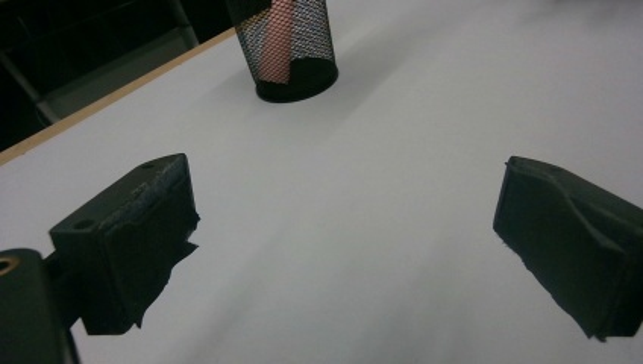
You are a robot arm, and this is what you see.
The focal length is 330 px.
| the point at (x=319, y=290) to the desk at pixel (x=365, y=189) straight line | 0.071 m |
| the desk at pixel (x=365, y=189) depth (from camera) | 0.203 m |
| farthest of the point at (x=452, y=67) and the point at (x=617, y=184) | the point at (x=452, y=67) |
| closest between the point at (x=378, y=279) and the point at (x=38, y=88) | the point at (x=378, y=279) |
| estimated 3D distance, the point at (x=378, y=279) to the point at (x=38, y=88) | 1.676 m |
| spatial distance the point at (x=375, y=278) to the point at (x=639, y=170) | 0.153 m |
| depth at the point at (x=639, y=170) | 0.174 m |
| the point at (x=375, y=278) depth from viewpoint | 0.157 m |
